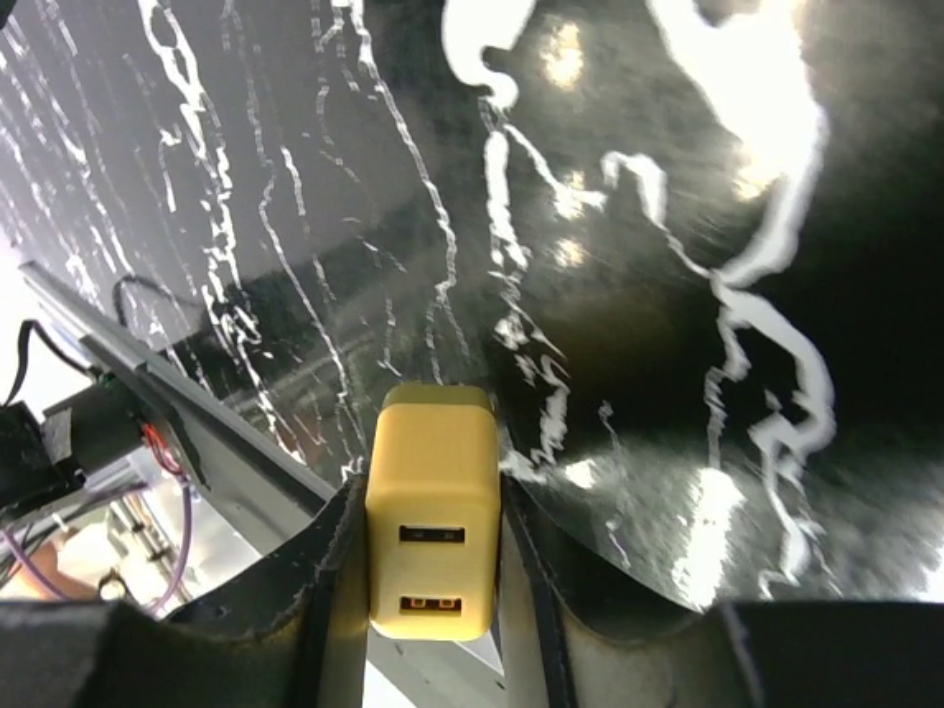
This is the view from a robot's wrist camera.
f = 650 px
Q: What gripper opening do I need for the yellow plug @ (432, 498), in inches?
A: 1.0 in
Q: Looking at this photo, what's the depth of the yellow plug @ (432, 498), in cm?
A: 12.0 cm
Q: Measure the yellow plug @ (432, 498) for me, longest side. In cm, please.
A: 5.3 cm
